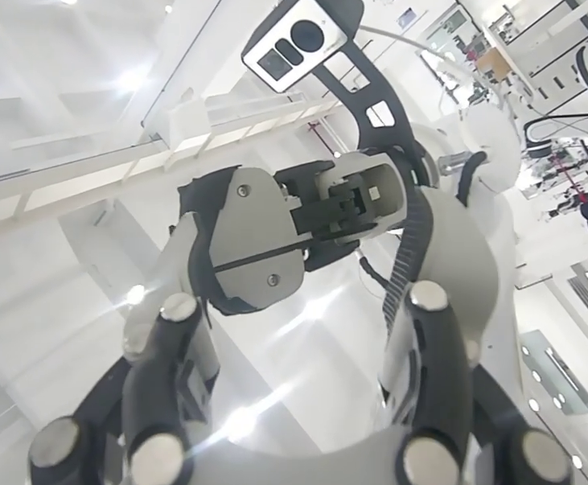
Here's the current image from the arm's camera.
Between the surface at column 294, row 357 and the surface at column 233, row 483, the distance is 19 ft.
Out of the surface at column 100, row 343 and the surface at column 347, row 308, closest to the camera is the surface at column 100, row 343.
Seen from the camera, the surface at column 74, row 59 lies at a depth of 16 ft.
